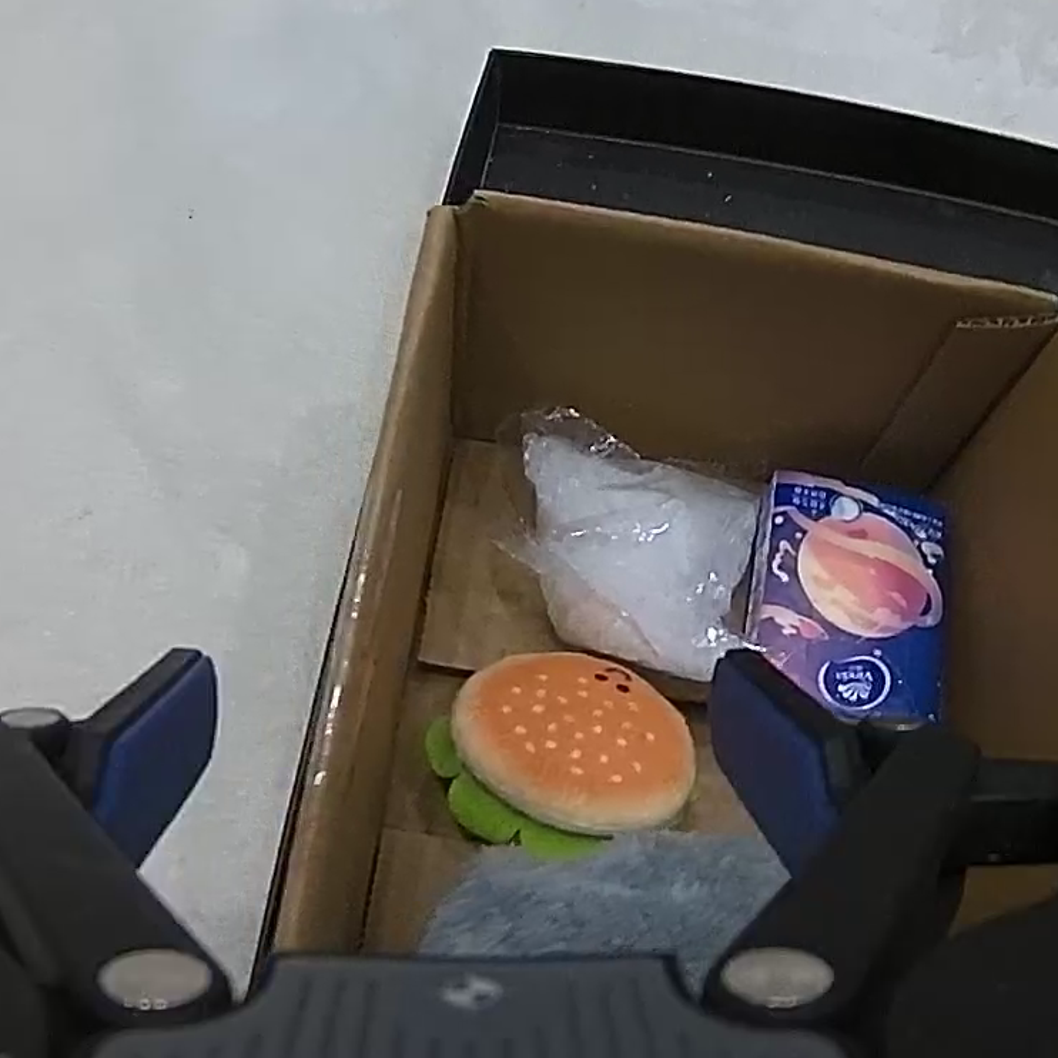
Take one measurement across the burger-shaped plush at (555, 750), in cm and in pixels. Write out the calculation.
Actual span ≈ 5.5 cm
Opposite edges: (449, 786), (676, 711)
Apparent span = sqrt((676 - 449)^2 + (786 - 711)^2) = 239 px
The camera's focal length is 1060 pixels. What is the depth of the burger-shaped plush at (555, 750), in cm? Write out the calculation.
Depth = focal length * actual span / apparent span = 1060 * 5.5 / 239 = 24.4 cm
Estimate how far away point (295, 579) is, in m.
0.292
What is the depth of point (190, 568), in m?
0.293
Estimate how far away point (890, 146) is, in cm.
35.7
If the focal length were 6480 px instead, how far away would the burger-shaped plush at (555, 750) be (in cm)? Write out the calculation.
Depth = focal length * actual span / apparent span = 6480 * 5.5 / 239 = 149.1 cm
